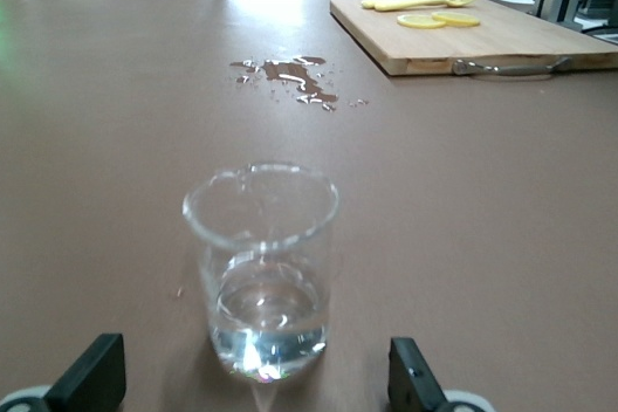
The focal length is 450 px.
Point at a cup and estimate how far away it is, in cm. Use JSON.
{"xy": [260, 219], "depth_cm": 23.4}
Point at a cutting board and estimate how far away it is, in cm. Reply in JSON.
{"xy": [510, 38], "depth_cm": 48.2}
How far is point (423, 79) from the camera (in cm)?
42.0
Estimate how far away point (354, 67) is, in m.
0.45
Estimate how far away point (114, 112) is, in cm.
36.0
